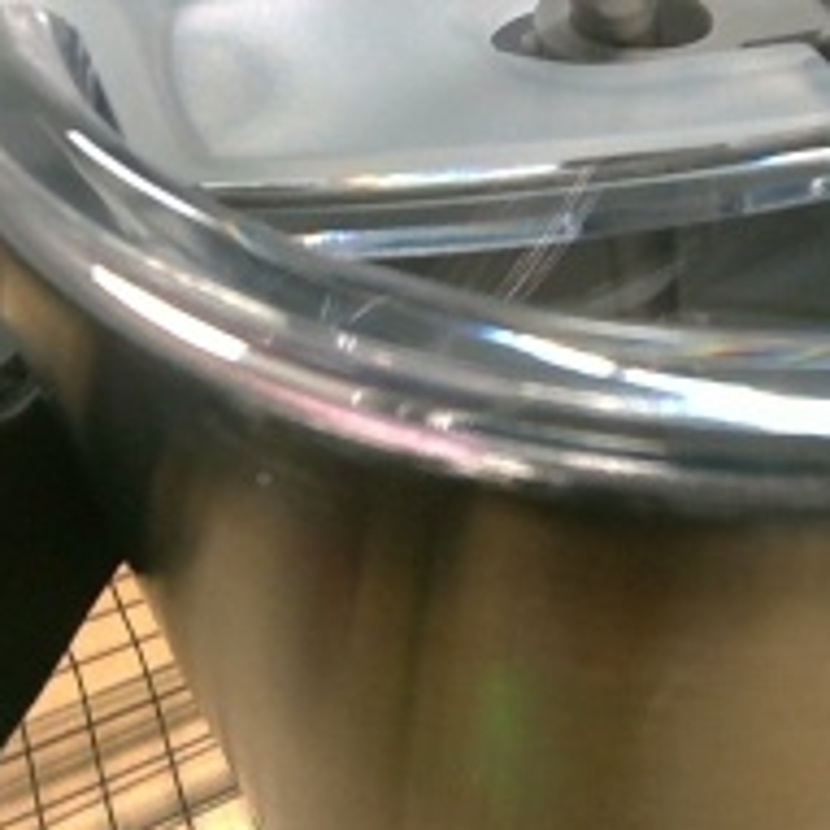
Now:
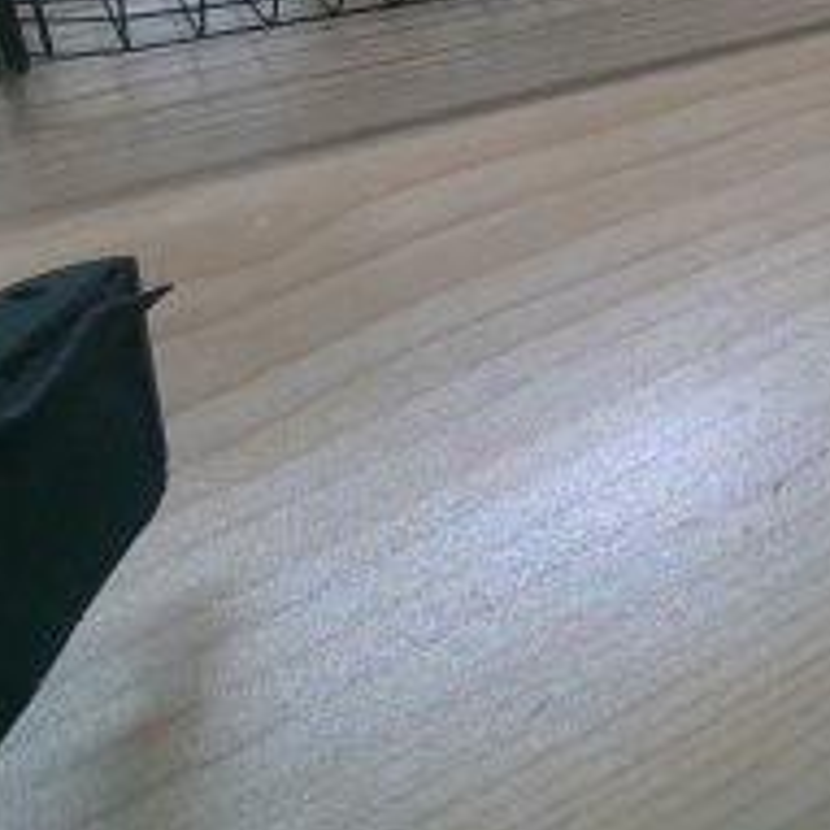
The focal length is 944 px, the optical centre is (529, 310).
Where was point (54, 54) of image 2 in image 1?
out of view
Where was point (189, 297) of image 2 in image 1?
out of view
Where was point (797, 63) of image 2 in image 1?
out of view
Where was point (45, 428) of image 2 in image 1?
on the gripper
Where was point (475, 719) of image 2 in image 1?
out of view
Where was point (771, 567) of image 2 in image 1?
out of view
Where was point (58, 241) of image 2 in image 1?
out of view
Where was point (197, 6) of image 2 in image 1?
out of view
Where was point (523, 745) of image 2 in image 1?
out of view
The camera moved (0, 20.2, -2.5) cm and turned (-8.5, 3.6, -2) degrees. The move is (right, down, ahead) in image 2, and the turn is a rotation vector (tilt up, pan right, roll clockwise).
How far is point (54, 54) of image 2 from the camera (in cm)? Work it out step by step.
Same point in image 1: out of view, so can't triangulate
Estimated depth ≈ 16.9 cm
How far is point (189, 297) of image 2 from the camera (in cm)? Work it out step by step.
Same point in image 1: out of view, so can't triangulate
Estimated depth ≈ 14.5 cm
